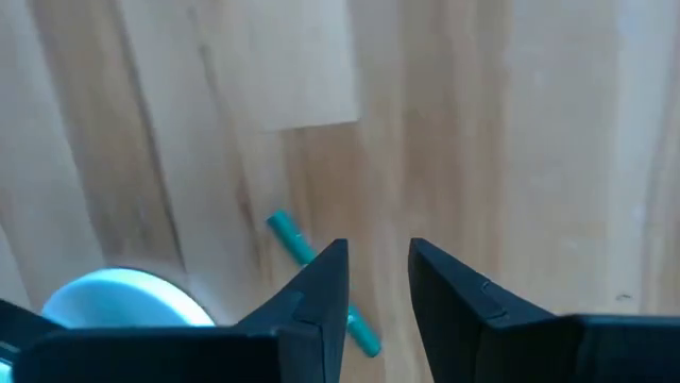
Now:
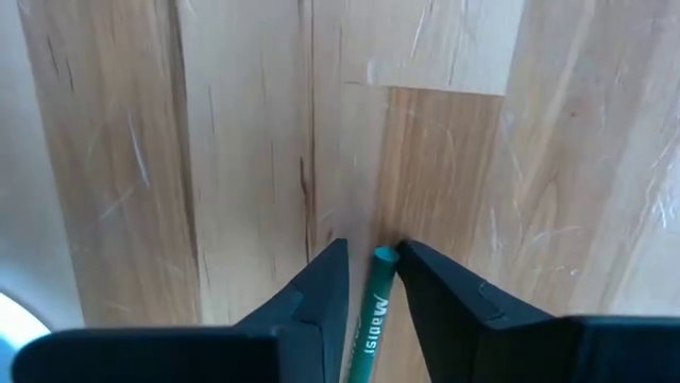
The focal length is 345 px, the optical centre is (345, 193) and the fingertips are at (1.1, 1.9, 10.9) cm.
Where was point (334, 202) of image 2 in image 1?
[264, 214]
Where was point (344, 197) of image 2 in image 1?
[271, 209]
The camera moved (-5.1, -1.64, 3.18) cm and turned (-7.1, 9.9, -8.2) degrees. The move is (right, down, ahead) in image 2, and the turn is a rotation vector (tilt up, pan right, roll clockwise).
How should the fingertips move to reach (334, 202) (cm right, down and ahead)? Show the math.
Match in image 1: (264, 214)
Lens distortion: small
Corrected for the turn = (264, 214) rotated by (7.1, -9.9, 8.2) degrees = (198, 154)
Shift in x = 198 - 334 = -136 px
Pixels from centre = 198 - 345 = -147 px
Depth = (focal length * move right - pixels from centre * move ahead) / shift = (345 * (-5.1) - (-147) * 3.18) / (-136) = (-1759.5 - (-467.46)) / (-136) = -1292.04 / (-136) = 9.5 cm
Right of the camera = (x - centre x) * depth / focal length = (334 - 345) * 9.5 / 345 = -0.3 cm
Down from the camera = (y - centre y) * depth / focal length = (202 - 193) * 9.5 / 345 = 0.2 cm
From the fingertips = (right, down, depth) - fingertips = (-0.3, 0.2, 9.5) - (1.1, 1.9, 10.9) = (-1.4, -1.7, -1.4) cm
Would closing now pinch that exact spot? no
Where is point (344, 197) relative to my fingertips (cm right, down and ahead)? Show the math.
Match in image 1: (271, 209)
Lens distortion: small
Corrected for the turn = (271, 209) rotated by (7.1, -9.9, 8.2) degrees = (207, 150)
Shift in x = 207 - 344 = -137 px
Pixels from centre = 207 - 345 = -138 px
Depth = (focal length * move right - pixels from centre * move ahead) / shift = (345 * (-5.1) - (-138) * 3.18) / (-137) = (-1759.5 - (-438.84)) / (-137) = -1320.66 / (-137) = 9.6 cm
Right of the camera = (x - centre x) * depth / focal length = (344 - 345) * 9.6 / 345 = 0.0 cm
Down from the camera = (y - centre y) * depth / focal length = (197 - 193) * 9.6 / 345 = 0.1 cm
From the fingertips = (right, down, depth) - fingertips = (0.0, 0.1, 9.6) - (1.1, 1.9, 10.9) = (-1.1, -1.8, -1.3) cm
Would closing now pinch that exact spot? no
